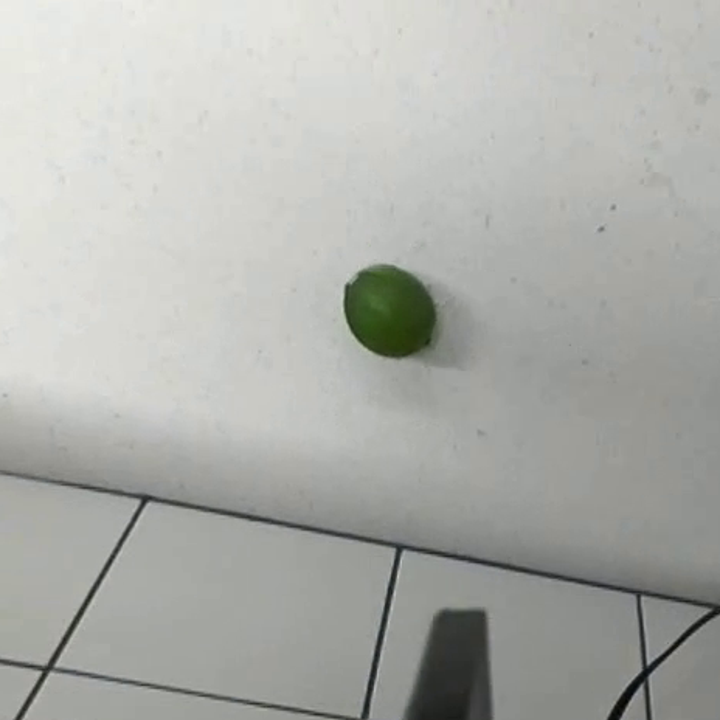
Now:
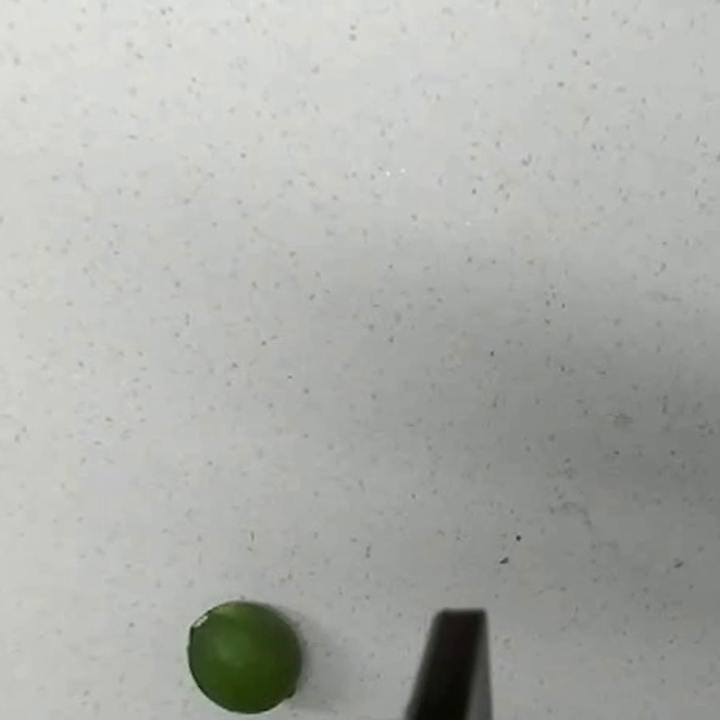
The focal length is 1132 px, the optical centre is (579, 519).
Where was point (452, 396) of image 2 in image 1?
[557, 76]
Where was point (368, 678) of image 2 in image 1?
[488, 335]
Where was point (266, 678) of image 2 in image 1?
[409, 325]
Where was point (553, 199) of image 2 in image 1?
out of view
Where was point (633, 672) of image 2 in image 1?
[710, 331]
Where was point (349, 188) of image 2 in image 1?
out of view
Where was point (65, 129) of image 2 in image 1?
out of view
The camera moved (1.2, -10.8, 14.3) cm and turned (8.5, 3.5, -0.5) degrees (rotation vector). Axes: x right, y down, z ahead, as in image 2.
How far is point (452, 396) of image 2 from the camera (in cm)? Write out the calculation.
Same point in image 1: (557, 76)
Lens distortion: small
Without the rotation = (557, 76) rotated by (-8.5, -3.5, 0.5) degrees = (493, 259)
Parallax in y = 259 - 396 = -137 px
Pixels from centre = 259 - 519 = -260 px
Depth = (focal length · move down - pixels from centre · move ahead) / parallax = (1132 · (-10.8) - (-260) · 14.3) / (-137) = (-12225.6 - (-3718)) / (-137) = -8507.6 / (-137) = 62.1 cm
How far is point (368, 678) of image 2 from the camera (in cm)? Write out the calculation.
Same point in image 1: (488, 335)
Lens distortion: small
Without the rotation = (488, 335) rotated by (-8.5, -3.5, 0.5) degrees = (420, 503)
Parallax in y = 503 - 678 = -175 px
Pixels from centre = 503 - 519 = -16 px
Depth = (focal length · move down - pixels from centre · move ahead) / parallax = (1132 · (-10.8) - (-16) · 14.3) / (-175) = (-12225.6 - (-228.8)) / (-175) = -11996.8 / (-175) = 68.6 cm
